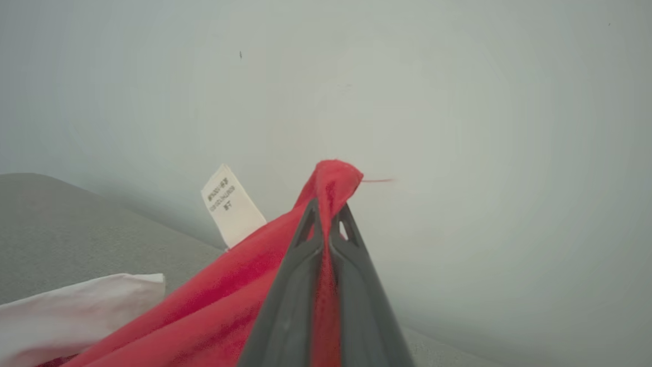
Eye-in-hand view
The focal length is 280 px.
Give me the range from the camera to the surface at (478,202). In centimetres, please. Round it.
~34 cm
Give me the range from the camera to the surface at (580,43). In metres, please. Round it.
~0.25 m
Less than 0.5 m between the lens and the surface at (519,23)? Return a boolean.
true
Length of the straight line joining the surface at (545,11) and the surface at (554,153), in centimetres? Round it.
~15 cm
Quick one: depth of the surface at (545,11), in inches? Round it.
~10 in
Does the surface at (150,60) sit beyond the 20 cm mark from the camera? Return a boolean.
true
